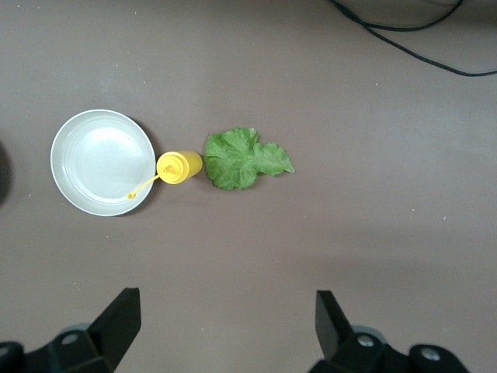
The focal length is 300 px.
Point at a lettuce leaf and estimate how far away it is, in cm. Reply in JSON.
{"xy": [235, 158], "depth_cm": 56.4}
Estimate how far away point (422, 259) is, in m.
0.591
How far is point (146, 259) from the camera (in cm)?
60.4
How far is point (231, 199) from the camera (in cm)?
58.5
